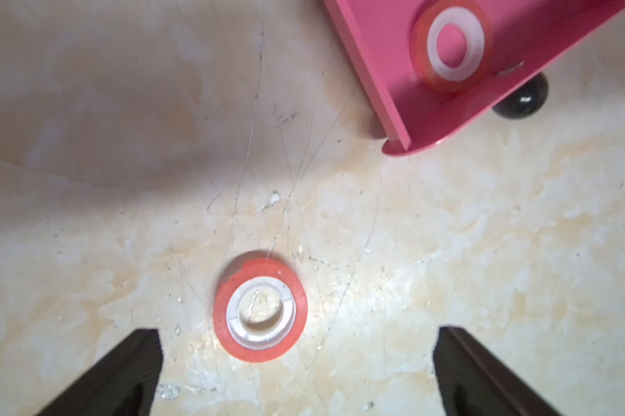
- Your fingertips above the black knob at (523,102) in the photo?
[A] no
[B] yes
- A
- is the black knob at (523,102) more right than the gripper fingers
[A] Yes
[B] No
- A
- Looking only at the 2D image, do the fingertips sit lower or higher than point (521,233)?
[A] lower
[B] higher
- A
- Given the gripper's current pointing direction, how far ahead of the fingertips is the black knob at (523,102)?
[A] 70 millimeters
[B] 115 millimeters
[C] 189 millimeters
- B
